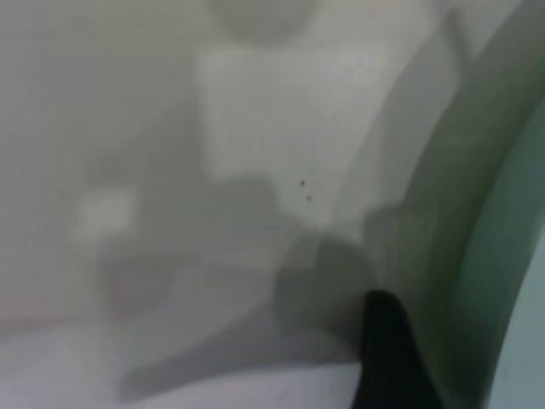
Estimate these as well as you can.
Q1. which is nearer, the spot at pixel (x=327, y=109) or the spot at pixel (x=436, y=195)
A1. The spot at pixel (x=327, y=109)

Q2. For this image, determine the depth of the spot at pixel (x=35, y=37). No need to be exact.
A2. 80mm

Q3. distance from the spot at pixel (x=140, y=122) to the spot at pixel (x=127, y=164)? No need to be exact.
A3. 8mm

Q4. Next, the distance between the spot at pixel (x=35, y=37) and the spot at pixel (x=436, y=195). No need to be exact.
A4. 87mm

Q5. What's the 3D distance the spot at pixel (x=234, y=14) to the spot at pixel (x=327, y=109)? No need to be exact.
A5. 24mm

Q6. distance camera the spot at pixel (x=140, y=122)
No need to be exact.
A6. 90mm

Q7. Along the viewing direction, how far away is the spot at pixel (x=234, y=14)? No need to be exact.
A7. 91mm

